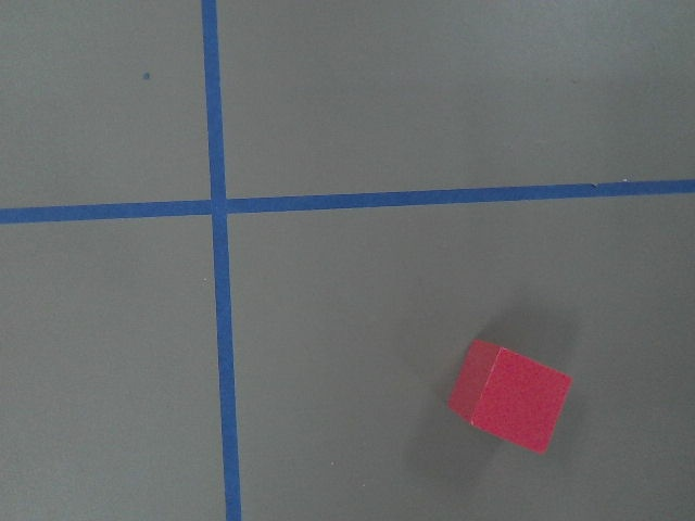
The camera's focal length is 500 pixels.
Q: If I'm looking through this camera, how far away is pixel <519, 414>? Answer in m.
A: 0.313m
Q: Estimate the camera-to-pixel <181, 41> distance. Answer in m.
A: 0.350m
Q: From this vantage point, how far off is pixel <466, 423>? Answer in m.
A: 0.358m
